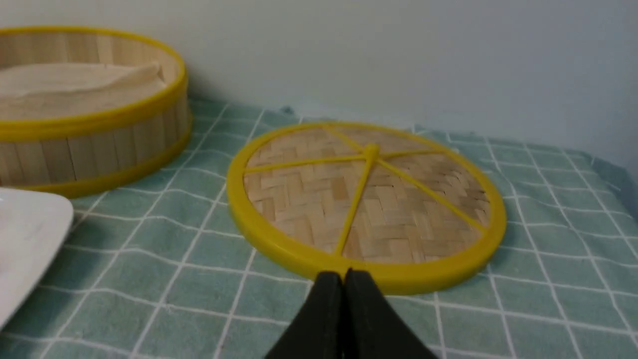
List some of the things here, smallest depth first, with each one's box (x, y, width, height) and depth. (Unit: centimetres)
- green checkered tablecloth: [0, 101, 638, 258]; 33.0 cm
- white plate: [0, 187, 73, 142]; 33.5 cm
- yellow bamboo steamer basket: [0, 26, 192, 171]; 37.2 cm
- yellow woven bamboo lid: [228, 123, 278, 170]; 37.6 cm

